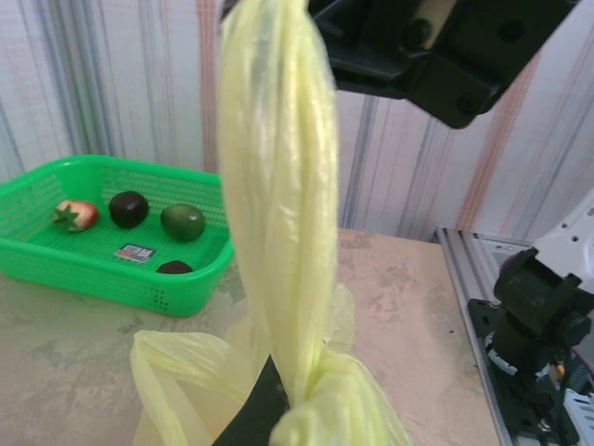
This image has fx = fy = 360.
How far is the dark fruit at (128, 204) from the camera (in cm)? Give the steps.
True span ≈ 6.1 cm
Opposite edges: (128, 191), (128, 228)
Apparent span = 228 − 191 = 37 px
Distance from the camera = focal length × true span / apparent span = 360 × 6.1 / 37 = 59.4 cm
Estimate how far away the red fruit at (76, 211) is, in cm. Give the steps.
True span ≈ 4.8 cm
Opposite edges: (76, 201), (76, 230)
Apparent span = 230 − 201 = 29 px
Distance from the camera = focal length × true span / apparent span = 360 × 4.8 / 29 = 59.6 cm
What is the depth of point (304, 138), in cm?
9.0
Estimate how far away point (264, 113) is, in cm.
8.9
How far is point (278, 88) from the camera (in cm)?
8.8
